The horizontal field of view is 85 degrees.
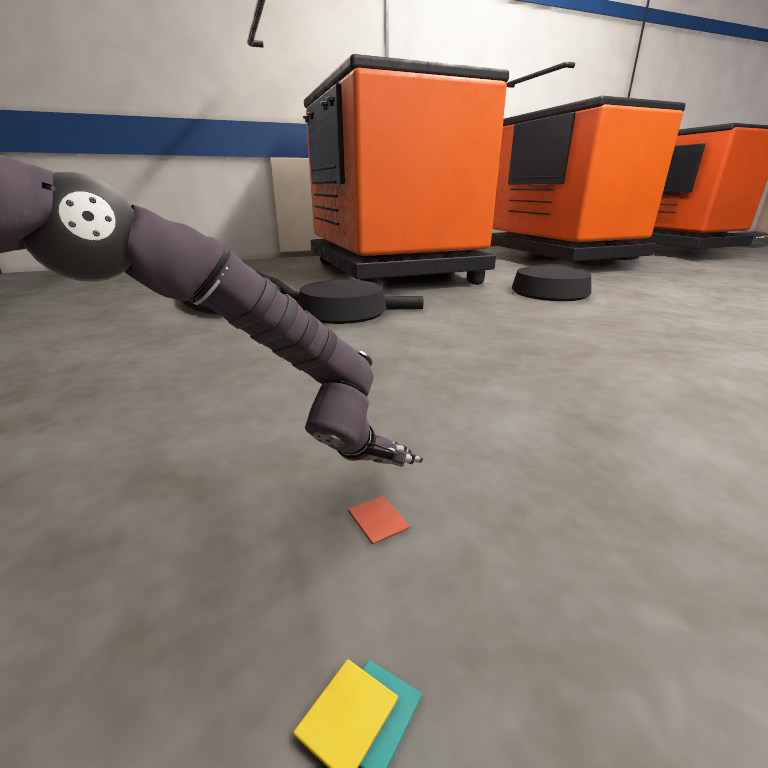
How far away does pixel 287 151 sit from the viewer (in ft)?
11.01

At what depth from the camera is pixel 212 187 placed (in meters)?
3.30

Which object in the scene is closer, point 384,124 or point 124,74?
point 384,124

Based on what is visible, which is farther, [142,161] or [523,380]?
[142,161]

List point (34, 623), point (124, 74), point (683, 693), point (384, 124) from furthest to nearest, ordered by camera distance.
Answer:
point (124, 74)
point (384, 124)
point (34, 623)
point (683, 693)

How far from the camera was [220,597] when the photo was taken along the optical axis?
638 millimetres

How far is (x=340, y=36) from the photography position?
10.483ft

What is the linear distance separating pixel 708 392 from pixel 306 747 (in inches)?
54.88

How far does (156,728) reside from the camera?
1.587 feet

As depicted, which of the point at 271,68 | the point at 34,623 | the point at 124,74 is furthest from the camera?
the point at 271,68

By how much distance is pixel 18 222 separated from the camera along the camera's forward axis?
1.132ft

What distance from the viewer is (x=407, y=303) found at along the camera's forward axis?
2.09 meters

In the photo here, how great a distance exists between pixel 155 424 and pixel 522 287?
1.98 metres

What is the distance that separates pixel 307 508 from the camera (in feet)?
2.67

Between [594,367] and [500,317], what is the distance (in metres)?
0.64

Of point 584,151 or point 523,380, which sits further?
point 584,151

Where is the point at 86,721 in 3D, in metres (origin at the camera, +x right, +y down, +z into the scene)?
(-0.349, 0.396, 0.490)

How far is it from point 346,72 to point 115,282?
1933 millimetres

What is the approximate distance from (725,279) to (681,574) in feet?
9.76

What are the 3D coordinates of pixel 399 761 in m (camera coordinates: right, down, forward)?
(0.017, 0.412, 0.456)

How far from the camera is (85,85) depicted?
281.1 centimetres

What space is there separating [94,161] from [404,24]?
2581 mm

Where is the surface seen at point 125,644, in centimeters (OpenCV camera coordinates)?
(-35.4, 35.7, 57.3)
